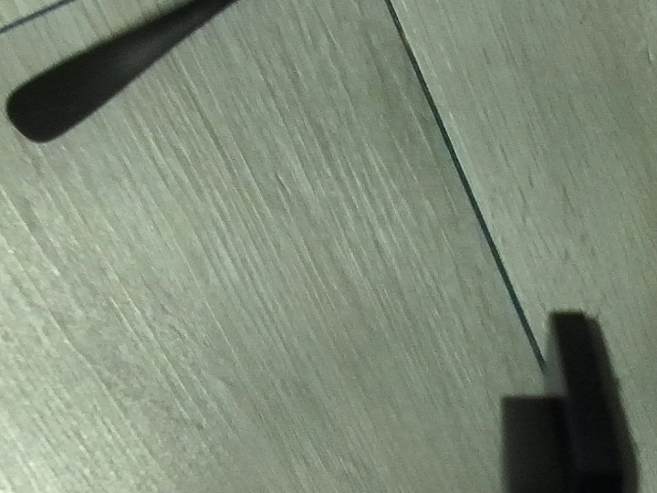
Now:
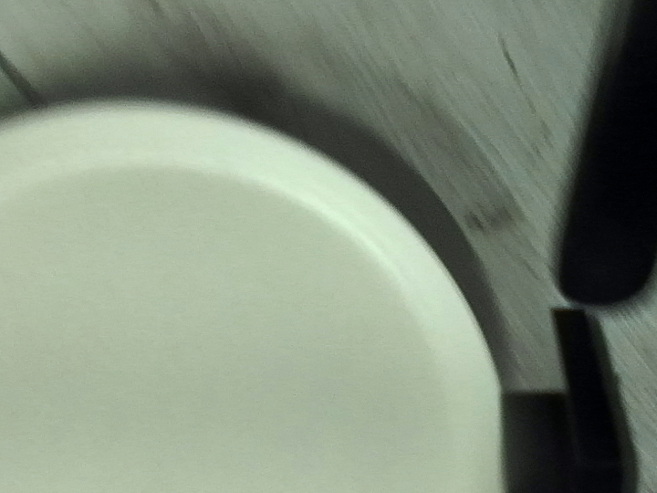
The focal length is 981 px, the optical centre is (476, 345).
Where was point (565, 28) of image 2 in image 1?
out of view
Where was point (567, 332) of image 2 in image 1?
on the gripper
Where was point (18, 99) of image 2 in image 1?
out of view
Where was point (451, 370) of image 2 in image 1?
out of view
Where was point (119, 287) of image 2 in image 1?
out of view
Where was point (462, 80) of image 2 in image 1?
out of view
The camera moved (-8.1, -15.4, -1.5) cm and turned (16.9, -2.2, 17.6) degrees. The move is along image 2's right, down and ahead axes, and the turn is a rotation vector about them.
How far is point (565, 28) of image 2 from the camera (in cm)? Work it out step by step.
Match in image 1: out of view, so can't triangulate
Depth ~ 38.7 cm
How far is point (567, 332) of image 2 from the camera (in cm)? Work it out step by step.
Match in image 1: it moves with the camera, so can't triangulate
Depth ~ 13.9 cm
